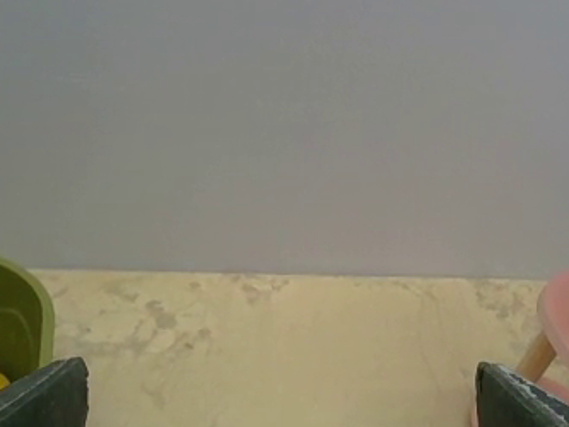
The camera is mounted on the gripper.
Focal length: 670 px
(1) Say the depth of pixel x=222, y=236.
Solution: Pixel x=222, y=236 lies at roughly 32.5 inches from the camera.
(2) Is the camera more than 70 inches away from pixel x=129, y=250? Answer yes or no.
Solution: no
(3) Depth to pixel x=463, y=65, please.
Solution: Pixel x=463, y=65 appears at a camera distance of 29.9 inches.
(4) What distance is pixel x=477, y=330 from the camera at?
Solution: The z-distance from the camera to pixel x=477, y=330 is 34.8 inches.
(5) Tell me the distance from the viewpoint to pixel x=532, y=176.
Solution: The distance between the camera and pixel x=532, y=176 comes out to 34.9 inches.
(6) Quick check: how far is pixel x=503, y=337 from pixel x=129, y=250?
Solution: The straight-line distance between pixel x=503, y=337 and pixel x=129, y=250 is 20.0 inches.
